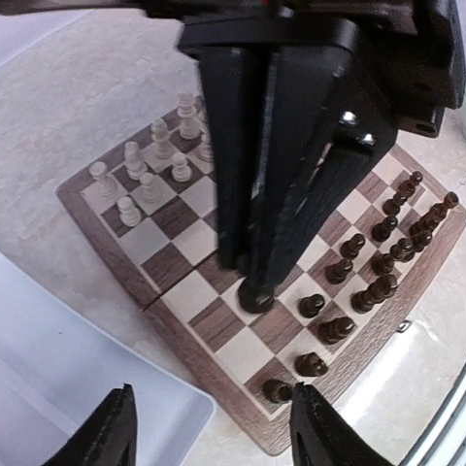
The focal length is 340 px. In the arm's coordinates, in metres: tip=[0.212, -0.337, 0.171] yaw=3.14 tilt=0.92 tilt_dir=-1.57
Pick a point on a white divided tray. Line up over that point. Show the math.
White divided tray: at (5, 369)
Where the gripper would land: (215, 397)
Offset right in the image: about -0.183 m
Offset up in the image: about 0.012 m
Image right, in the arm's axes = (cos(yaw), sin(yaw)) = (cos(3.14), sin(3.14)) = (-1.000, 0.002)
Image up, in the arm's axes = (-sin(yaw), cos(yaw)) = (-0.002, -1.000)
Move = offset right * image right + offset up * image up = -0.183 * (-1.000, 0.002) + 0.012 * (-0.002, -1.000) = (0.183, -0.012) m
New position = tip + move = (0.212, -0.337) + (0.183, -0.012) = (0.395, -0.349) m
Distance to move = sqrt(0.183^2 + (-0.012)^2) = 0.183 m
Lined up to begin with (within 0.02 m)? 0.183 >= 0.02, so no
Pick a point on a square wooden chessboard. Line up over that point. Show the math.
Square wooden chessboard: at (162, 259)
Where the gripper would land: (215, 397)
Offset right in the image: about -0.037 m
Offset up in the image: about 0.103 m
Image right, in the arm's axes = (cos(yaw), sin(yaw)) = (cos(3.14), sin(3.14)) = (-1.000, 0.002)
Image up, in the arm's axes = (-sin(yaw), cos(yaw)) = (-0.002, -1.000)
Move = offset right * image right + offset up * image up = -0.037 * (-1.000, 0.002) + 0.103 * (-0.002, -1.000) = (0.037, -0.103) m
New position = tip + move = (0.212, -0.337) + (0.037, -0.103) = (0.249, -0.440) m
Distance to move = sqrt(0.037^2 + (-0.103)^2) = 0.109 m
Lined up to begin with (within 0.02 m)? 0.109 >= 0.02, so no
